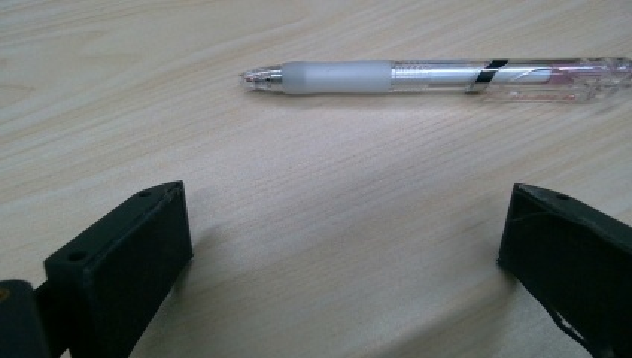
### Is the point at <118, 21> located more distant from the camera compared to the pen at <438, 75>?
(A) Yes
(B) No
A

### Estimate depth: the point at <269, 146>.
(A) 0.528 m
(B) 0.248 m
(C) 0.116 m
C

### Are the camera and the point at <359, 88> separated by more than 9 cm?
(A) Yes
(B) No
A

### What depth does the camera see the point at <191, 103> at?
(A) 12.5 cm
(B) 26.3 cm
A

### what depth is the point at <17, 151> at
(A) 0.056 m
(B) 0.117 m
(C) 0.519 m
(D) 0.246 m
B

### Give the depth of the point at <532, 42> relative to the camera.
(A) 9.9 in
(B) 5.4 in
B

